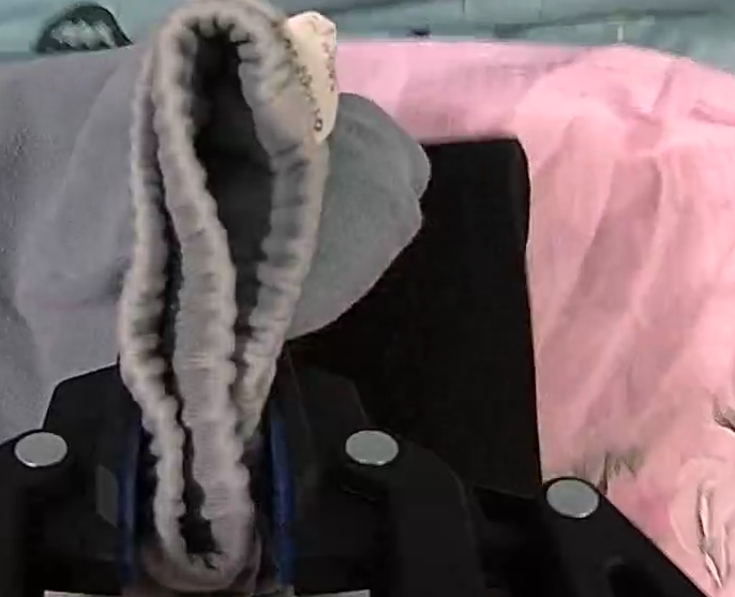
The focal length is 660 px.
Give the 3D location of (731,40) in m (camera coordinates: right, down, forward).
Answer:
(0.220, -0.130, 0.320)

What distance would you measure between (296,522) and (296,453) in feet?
0.04

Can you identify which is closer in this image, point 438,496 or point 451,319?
point 438,496

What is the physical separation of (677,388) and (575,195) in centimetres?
10.6

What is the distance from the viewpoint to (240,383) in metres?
0.09

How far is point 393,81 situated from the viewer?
1.057ft

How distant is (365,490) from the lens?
3.28 inches

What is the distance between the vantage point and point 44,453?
0.08m

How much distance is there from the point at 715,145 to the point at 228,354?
32.1cm

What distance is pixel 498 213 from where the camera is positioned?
156 mm

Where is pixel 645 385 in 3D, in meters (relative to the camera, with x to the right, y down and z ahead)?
(0.130, 0.045, 0.286)

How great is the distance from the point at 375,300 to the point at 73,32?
1.005ft

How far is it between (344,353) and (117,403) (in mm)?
71

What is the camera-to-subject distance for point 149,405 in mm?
86

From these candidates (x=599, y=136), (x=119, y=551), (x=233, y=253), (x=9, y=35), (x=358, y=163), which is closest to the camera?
(x=119, y=551)

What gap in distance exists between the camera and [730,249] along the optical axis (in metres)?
0.30

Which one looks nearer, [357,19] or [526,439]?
[526,439]

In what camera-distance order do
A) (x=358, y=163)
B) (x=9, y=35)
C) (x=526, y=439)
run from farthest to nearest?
(x=9, y=35) → (x=526, y=439) → (x=358, y=163)

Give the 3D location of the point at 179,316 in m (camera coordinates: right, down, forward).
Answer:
(-0.025, 0.003, 0.087)

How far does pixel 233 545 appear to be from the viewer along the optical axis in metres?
0.09

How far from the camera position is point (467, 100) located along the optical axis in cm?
31.4

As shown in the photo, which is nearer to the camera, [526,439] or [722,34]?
[526,439]

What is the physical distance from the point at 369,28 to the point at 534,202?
12.8 cm
